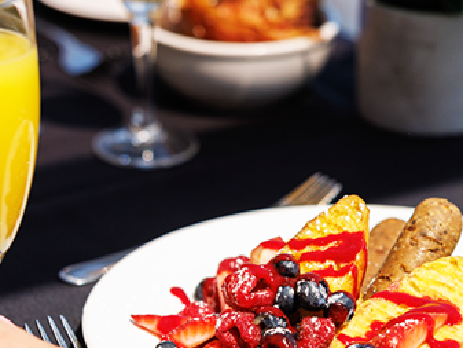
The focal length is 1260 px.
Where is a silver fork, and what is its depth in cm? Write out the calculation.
Location: (293, 197)
Edge pixels: (62, 279), (340, 183)
Apparent size = sqrt((340 - 62)^2 + (279 - 183)^2) = 294 px
Physical size: about 17.1 cm
Depth = focal length * physical size / apparent size = 1260 * 17.1 / 294 = 73.3 cm
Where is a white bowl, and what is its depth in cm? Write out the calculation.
Location: (241, 66)
Edge pixels: (157, 70), (324, 62)
Apparent size = sqrt((324 - 157)^2 + (70 - 62)^2) = 167 px
Physical size: about 11.3 cm
Depth = focal length * physical size / apparent size = 1260 * 11.3 / 167 = 85.3 cm
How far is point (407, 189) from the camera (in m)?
0.766
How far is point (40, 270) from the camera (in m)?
0.677
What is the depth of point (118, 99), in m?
0.891
